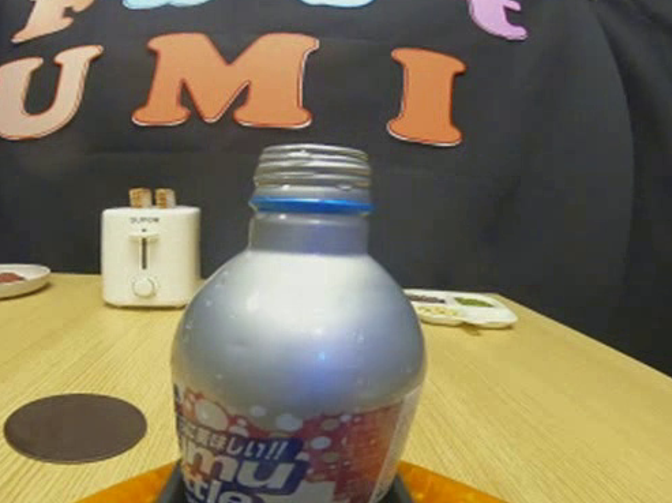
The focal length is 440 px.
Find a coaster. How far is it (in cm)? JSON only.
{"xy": [75, 428], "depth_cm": 26.7}
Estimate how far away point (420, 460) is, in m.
0.25
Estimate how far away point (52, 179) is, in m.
0.89
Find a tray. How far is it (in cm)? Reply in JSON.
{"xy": [464, 310], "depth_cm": 64.6}
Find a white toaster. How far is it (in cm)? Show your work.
Pixel: (150, 254)
Edges: (101, 256), (199, 256)
Size in pixels = 199 − 101 = 98 px
True size ≈ 14.8 cm
Depth = focal length × true size / size in pixels = 440 × 14.8 / 98 = 66.4 cm
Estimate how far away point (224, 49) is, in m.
0.80
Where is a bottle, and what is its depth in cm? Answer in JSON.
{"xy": [297, 378], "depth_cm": 9.3}
